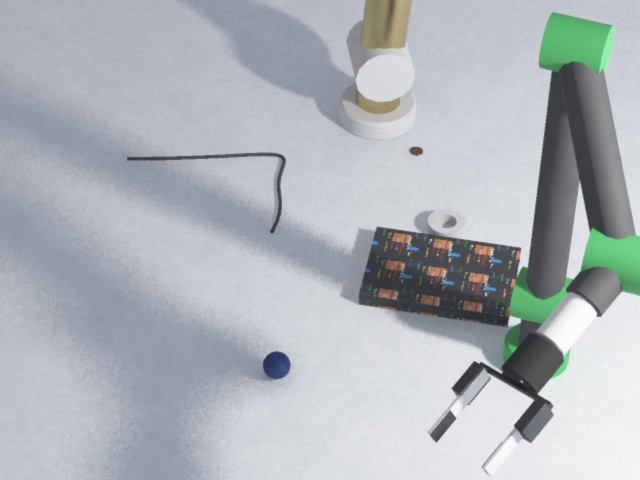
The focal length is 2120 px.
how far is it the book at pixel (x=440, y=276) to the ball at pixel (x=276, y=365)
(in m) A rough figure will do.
Roughly 0.3 m.
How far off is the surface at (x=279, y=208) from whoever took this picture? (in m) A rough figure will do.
Its depth is about 3.3 m.
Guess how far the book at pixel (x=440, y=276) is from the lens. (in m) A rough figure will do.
About 3.2 m.
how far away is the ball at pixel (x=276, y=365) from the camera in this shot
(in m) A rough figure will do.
I'd estimate 3.0 m.
